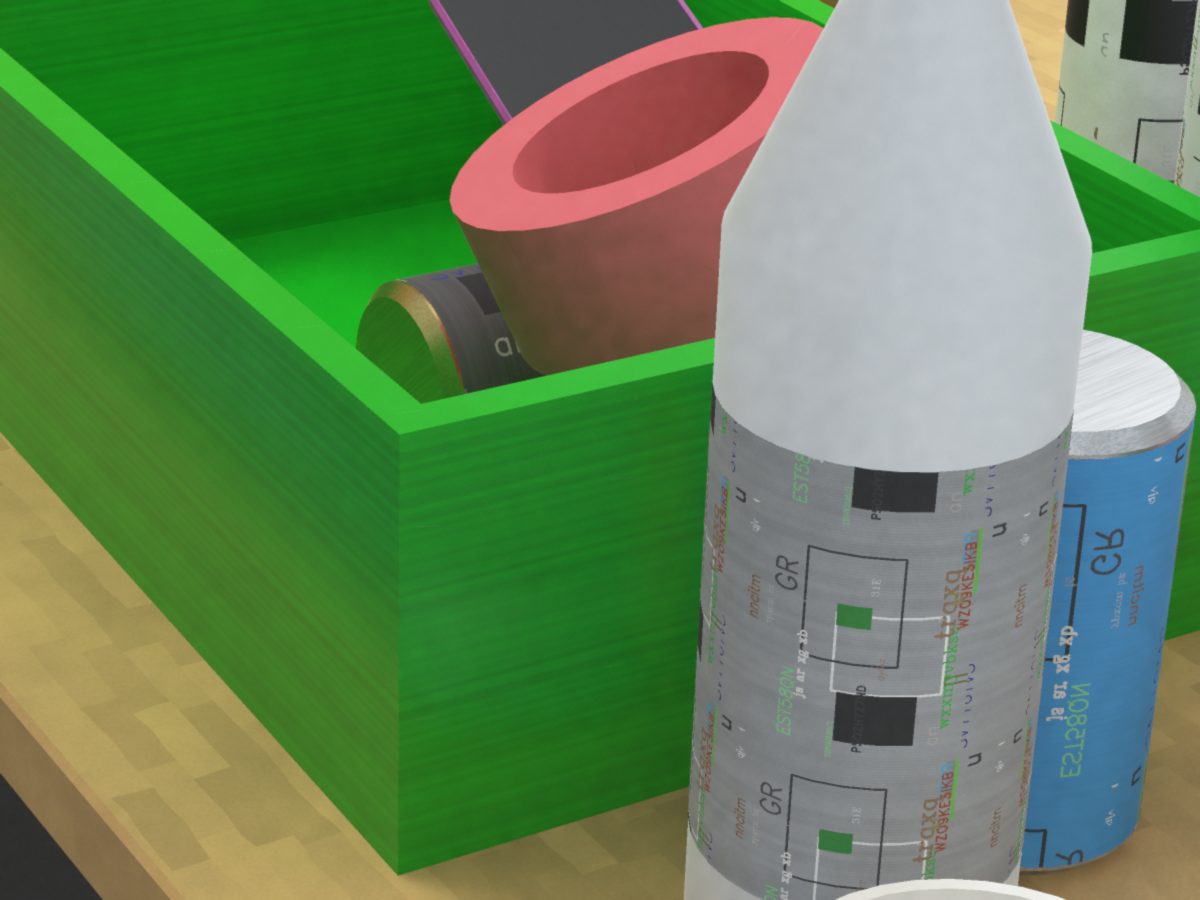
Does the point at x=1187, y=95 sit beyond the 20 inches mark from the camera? Yes.
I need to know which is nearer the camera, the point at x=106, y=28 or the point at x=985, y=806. The point at x=985, y=806.
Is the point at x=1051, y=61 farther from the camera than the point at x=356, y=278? Yes.
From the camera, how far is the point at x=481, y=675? 28.2 inches.
